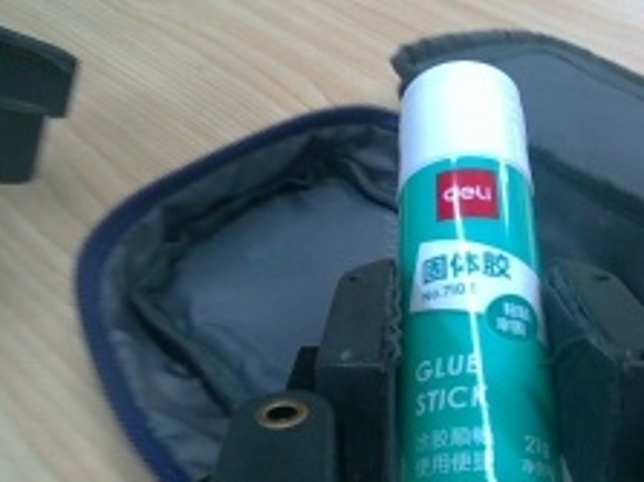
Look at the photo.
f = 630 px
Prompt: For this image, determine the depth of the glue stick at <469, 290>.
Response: 90 millimeters.

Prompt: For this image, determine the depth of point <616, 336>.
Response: 72 millimeters.

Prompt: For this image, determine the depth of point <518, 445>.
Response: 77 millimeters.

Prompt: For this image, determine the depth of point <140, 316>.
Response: 209 millimeters.

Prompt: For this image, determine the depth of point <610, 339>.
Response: 72 millimeters.

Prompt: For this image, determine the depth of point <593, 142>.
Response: 202 millimeters.

